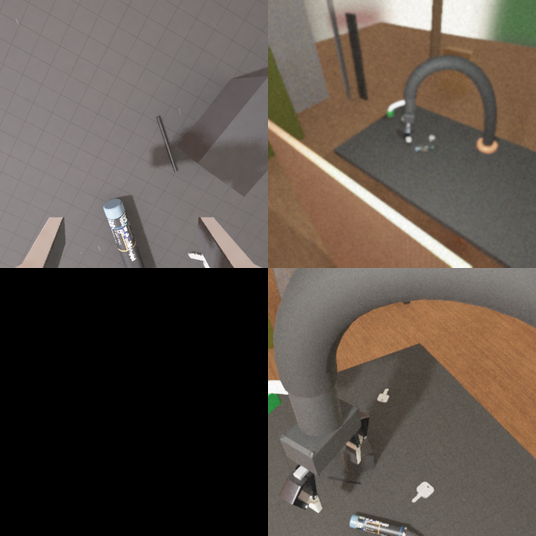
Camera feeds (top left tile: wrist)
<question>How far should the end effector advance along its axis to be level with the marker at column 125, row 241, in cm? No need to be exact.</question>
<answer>roughly 7 centimetres</answer>
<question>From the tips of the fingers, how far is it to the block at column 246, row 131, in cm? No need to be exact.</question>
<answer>roughly 11 centimetres</answer>
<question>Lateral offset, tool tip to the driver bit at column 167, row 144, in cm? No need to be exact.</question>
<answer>4 centimetres to the right</answer>
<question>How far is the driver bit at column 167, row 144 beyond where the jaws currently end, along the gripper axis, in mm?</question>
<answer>roughly 84 millimetres</answer>
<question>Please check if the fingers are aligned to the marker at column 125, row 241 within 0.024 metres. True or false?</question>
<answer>false</answer>
